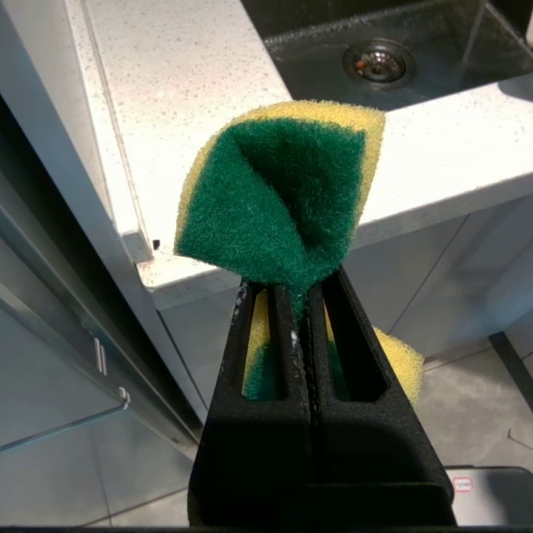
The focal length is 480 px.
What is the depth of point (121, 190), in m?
0.339
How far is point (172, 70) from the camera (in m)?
0.433
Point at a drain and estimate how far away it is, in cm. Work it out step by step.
Location: (378, 61)
Edges: (343, 56), (415, 70)
Apparent size = √((415 - 343)² + (70 - 56)²) = 73 px
Actual size ≈ 11.9 cm
Depth = focal length × actual size / apparent size = 480 × 11.9 / 73 = 78.2 cm
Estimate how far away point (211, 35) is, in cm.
45.3
